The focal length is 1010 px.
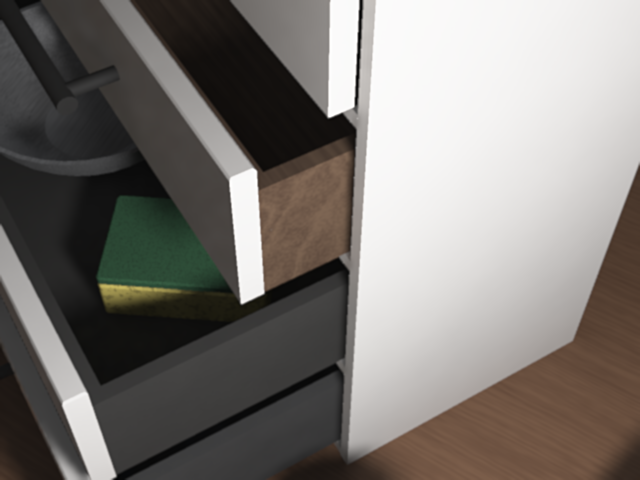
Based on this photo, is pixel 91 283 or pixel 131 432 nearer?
pixel 131 432

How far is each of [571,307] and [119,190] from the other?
0.301 metres

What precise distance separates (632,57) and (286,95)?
184 millimetres

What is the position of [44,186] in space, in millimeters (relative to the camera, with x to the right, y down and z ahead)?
(-175, -34, 645)

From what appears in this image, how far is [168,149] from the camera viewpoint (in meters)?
0.475

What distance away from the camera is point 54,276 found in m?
0.602

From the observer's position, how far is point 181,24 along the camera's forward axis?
1.946ft

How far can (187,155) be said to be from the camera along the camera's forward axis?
448 mm

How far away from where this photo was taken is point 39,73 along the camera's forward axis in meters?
0.500

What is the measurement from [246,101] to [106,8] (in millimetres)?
107

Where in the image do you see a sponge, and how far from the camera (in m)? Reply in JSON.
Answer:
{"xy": [164, 267], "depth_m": 0.563}

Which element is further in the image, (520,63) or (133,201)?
(133,201)

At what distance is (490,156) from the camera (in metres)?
0.473

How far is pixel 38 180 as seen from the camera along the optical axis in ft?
2.128

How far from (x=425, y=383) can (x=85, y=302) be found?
210 millimetres

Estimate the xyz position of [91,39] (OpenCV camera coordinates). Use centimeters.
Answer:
(-11.8, -10.4, 52.6)

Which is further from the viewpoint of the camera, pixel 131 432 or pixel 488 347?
pixel 488 347

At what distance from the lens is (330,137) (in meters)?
0.537
